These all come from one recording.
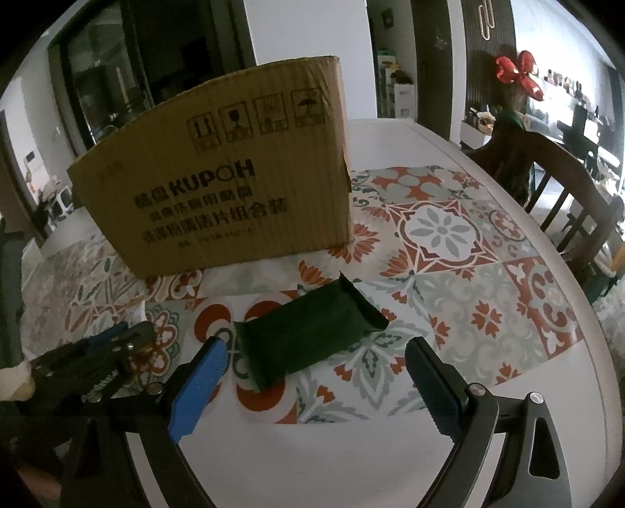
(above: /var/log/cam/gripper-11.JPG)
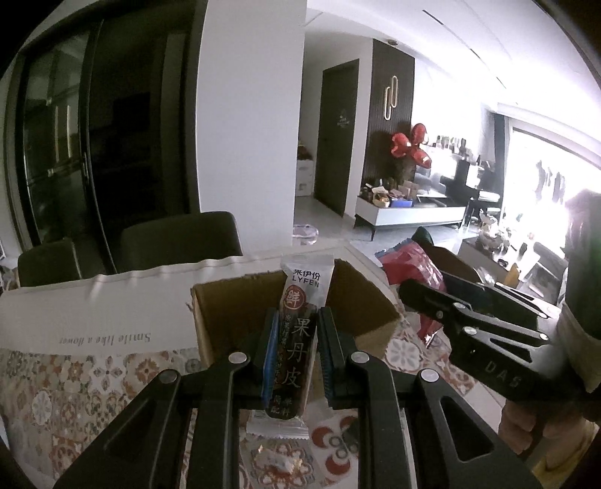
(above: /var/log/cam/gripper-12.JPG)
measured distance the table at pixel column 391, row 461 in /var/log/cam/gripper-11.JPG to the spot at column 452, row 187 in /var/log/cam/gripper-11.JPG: 28.9 cm
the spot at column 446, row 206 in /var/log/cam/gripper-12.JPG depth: 269.6 cm
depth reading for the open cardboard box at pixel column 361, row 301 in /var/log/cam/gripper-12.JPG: 33.2 cm
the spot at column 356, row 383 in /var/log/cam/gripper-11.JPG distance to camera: 12.9 cm
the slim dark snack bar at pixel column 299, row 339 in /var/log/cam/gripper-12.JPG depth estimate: 11.2 cm
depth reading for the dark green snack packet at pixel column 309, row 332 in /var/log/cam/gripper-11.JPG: 14.4 cm
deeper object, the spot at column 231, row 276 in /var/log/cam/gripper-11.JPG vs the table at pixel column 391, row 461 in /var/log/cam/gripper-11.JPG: the spot at column 231, row 276 in /var/log/cam/gripper-11.JPG
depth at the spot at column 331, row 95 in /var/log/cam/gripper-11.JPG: 10.9 cm
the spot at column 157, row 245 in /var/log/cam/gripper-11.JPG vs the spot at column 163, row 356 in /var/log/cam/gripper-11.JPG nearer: the spot at column 163, row 356 in /var/log/cam/gripper-11.JPG
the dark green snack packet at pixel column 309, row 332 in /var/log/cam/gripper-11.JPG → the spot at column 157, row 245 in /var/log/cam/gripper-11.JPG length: 15.4 cm
